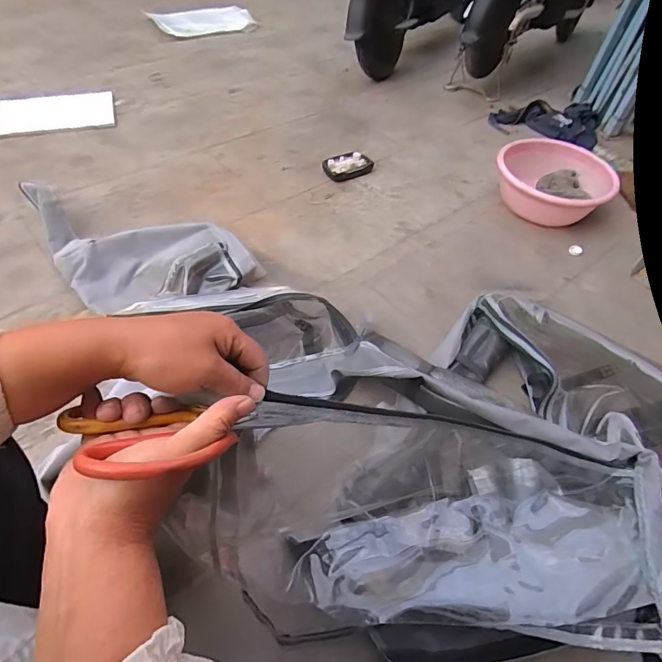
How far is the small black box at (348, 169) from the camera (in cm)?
143.3
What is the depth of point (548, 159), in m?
1.321
